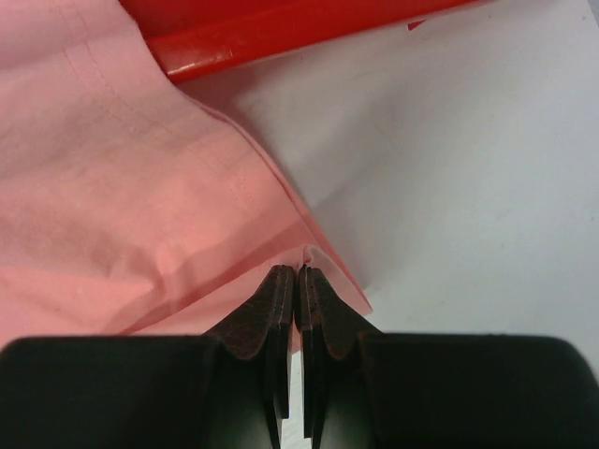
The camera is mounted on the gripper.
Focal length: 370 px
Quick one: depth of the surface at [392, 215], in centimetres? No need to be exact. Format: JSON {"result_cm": 21}
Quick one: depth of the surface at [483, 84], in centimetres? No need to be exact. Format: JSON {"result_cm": 20}
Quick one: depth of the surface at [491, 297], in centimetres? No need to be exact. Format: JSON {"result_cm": 23}
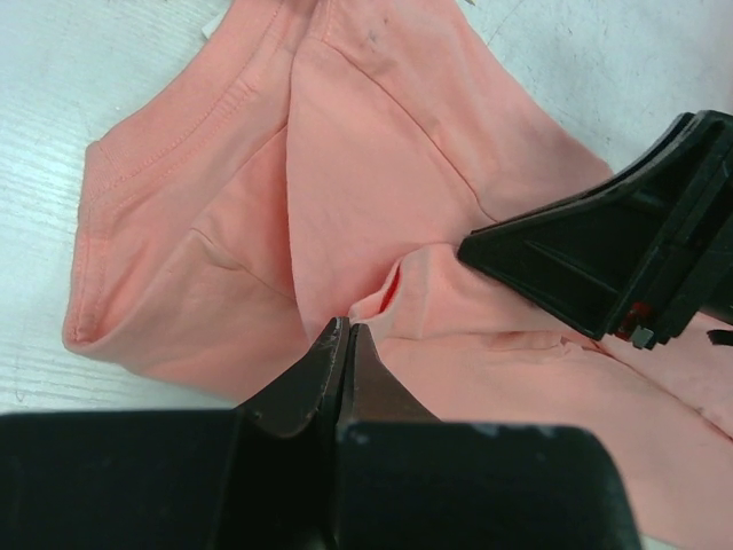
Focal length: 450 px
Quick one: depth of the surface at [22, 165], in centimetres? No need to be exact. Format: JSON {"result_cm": 17}
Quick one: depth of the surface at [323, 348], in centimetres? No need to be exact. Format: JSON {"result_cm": 11}
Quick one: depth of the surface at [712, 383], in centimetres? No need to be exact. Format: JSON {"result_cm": 36}
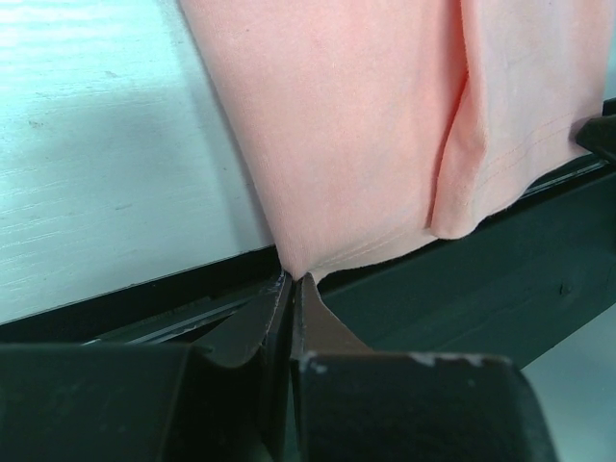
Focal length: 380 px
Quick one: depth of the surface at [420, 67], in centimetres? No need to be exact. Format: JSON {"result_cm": 14}
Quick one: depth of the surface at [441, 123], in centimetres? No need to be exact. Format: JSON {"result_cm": 16}
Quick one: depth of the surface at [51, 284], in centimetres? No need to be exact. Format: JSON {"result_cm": 11}
